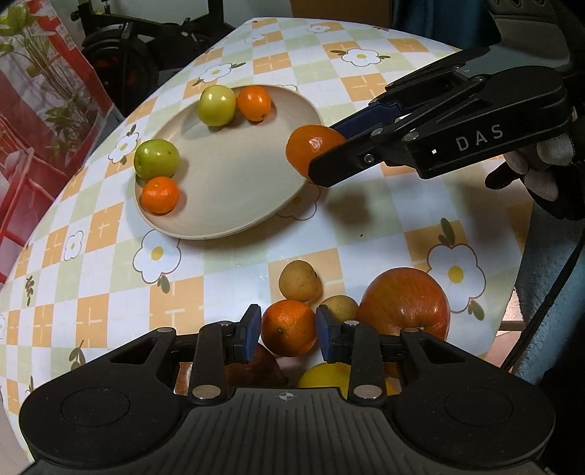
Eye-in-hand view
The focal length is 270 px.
dist the large red apple at (404, 305) to the beige plate at (238, 175) (millimeters) ... 188
the beige plate at (238, 175) depth (millimeters) ... 250
Distance (the yellow fruit at (325, 376), the spot at pixel (294, 48)) (millimeters) ... 435
closer to viewer the spot at pixel (294, 48) vs the yellow fruit at (325, 376) ... yellow fruit at (325, 376)
the spot at pixel (150, 252) ↔ the spot at pixel (400, 350) distance (millimeters) ... 229
depth at the spot at pixel (148, 420) (millimeters) ... 45
the large red apple at (404, 305) depth from viewpoint (millimeters) ... 131
